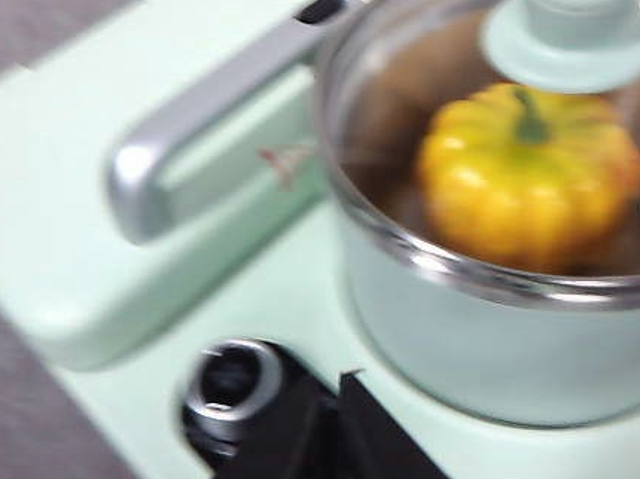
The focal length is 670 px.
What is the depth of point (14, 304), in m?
0.265
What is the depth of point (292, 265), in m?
0.293
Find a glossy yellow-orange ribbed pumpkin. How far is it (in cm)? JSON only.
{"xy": [530, 180], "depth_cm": 24.3}
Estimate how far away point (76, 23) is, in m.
0.538
